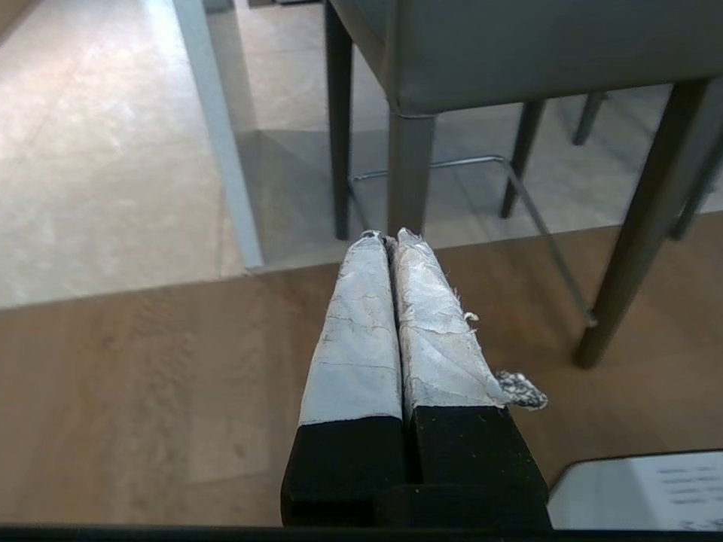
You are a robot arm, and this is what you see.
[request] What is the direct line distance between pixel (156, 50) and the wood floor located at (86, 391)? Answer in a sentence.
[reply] The direct distance between pixel (156, 50) and the wood floor located at (86, 391) works out to 5.4 ft.
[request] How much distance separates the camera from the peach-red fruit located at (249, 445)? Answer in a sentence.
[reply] I don't see a peach-red fruit.
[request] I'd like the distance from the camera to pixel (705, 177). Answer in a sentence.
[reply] The photo places pixel (705, 177) at a depth of 3.3 ft.
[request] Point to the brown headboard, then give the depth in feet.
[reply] The camera can't see the brown headboard from here.
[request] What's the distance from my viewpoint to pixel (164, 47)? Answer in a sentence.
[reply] The camera is separated from pixel (164, 47) by 6.5 ft.
